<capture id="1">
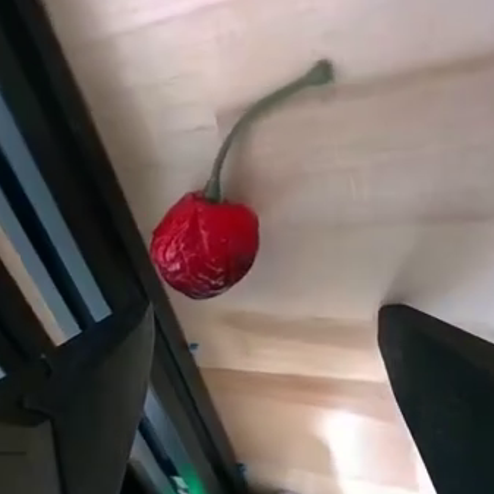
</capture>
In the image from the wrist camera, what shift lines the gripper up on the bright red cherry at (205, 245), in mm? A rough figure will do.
left 11, up 21
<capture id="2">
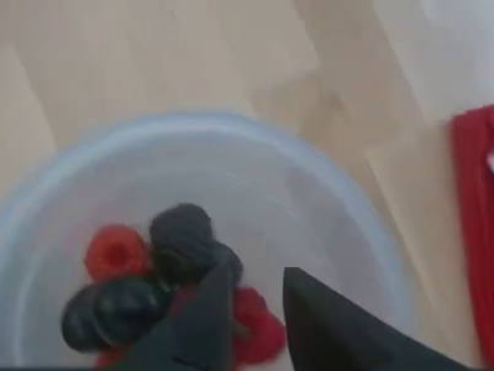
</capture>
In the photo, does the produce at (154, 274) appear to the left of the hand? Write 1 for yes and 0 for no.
1
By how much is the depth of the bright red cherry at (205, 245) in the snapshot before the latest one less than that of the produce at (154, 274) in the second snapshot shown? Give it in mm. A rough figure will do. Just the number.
54
